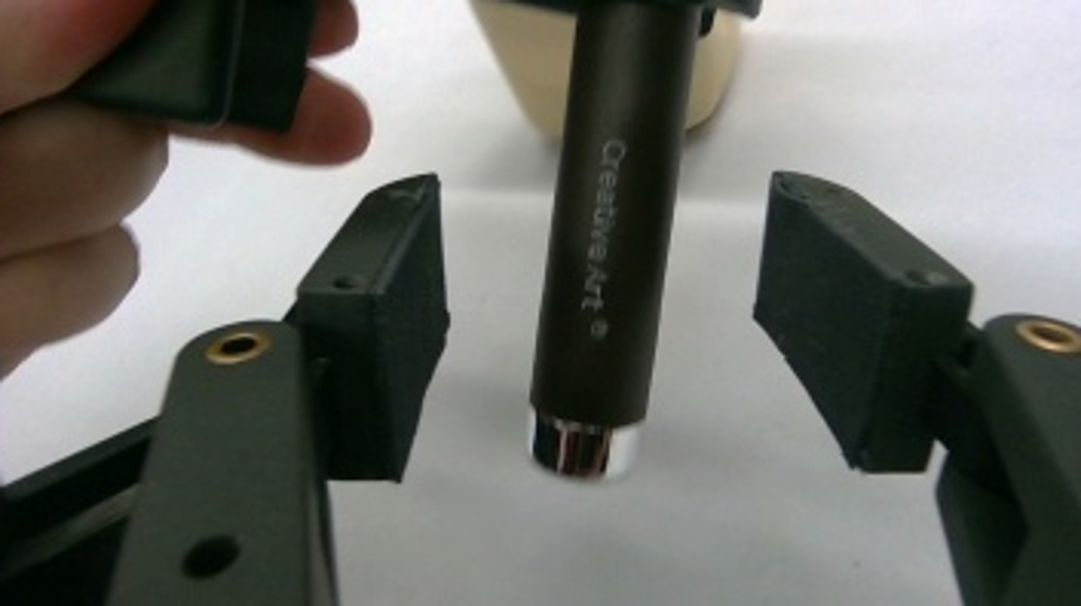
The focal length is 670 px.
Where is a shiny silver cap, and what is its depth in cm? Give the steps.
Position in the image: (586, 451)
Edge pixels: (530, 441), (633, 456)
Span in the image = sqrt((633 - 530)^2 + (456 - 441)^2) = 104 px
Actual span: about 1.6 cm
Distance from the camera = focal length * actual span / span in the image = 670 * 1.6 / 104 = 10.3 cm
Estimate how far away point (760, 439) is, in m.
0.168
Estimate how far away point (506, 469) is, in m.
0.187
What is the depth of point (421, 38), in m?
0.398
